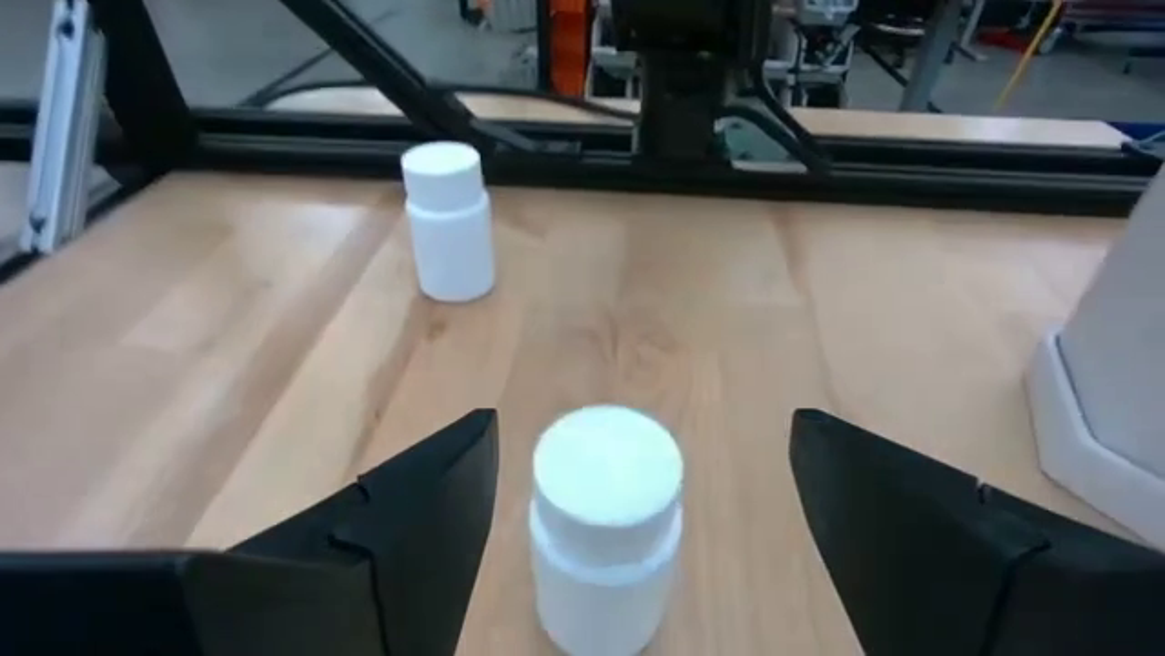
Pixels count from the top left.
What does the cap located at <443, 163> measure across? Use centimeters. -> Close to 3.4 cm.
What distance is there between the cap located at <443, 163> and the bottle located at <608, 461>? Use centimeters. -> Best guess: 18.1 cm.
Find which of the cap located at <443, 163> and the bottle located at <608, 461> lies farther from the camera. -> I'd go with the cap.
